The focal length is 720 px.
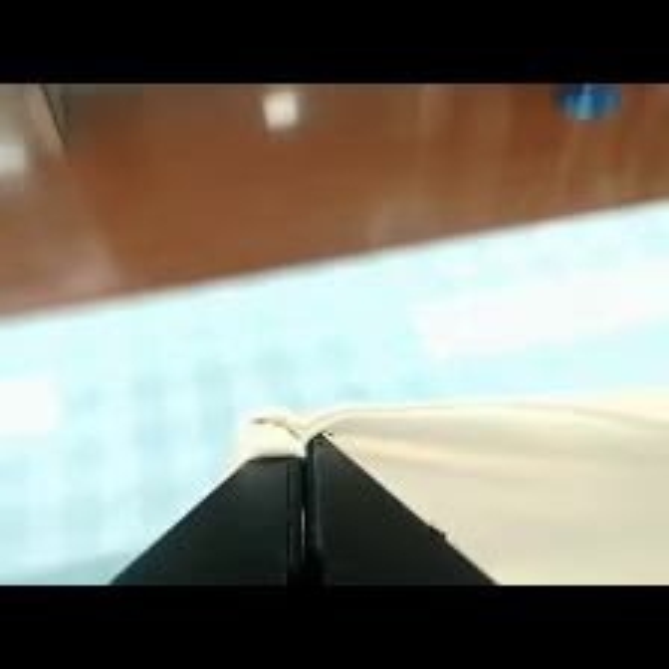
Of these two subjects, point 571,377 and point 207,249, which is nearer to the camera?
point 571,377

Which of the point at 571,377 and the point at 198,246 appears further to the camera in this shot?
the point at 198,246

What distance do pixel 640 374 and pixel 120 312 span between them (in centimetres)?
63.5

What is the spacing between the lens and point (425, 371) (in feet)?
2.745

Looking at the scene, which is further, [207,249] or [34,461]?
[207,249]

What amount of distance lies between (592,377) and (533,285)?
15.7cm

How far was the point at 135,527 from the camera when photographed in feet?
2.360

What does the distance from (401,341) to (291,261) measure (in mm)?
219

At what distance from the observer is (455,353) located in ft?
2.798

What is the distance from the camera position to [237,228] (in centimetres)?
104.9

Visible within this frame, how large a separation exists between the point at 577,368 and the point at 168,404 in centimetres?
47.3

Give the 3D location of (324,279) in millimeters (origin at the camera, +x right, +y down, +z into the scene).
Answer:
(17, -88, 949)

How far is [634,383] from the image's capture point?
0.815 meters

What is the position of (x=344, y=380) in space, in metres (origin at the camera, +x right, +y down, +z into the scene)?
(0.039, 0.040, 0.832)

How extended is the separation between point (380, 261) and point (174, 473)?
403mm

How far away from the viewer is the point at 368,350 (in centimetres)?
86.1

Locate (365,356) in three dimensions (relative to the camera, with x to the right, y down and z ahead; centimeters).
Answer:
(6.5, 1.3, 85.5)

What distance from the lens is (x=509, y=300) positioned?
0.908 meters

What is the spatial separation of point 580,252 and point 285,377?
44.1 centimetres

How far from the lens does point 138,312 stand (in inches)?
36.22

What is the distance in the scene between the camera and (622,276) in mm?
928
